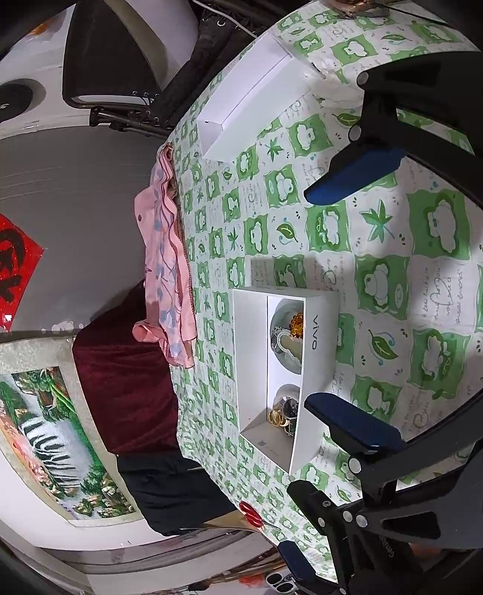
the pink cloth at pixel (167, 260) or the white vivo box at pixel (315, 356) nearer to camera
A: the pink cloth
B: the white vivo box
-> B
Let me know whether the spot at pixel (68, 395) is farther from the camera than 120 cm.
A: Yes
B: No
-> B
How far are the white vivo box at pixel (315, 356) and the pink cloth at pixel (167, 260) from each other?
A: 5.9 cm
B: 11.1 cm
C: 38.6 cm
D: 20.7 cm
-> C
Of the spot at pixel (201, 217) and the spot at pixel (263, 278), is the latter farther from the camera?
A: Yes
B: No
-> B
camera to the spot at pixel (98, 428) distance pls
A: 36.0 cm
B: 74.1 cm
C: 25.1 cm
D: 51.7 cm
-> D
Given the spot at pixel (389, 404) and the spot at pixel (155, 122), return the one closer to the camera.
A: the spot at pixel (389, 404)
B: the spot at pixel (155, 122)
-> A
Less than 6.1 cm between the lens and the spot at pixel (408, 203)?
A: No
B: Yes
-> A
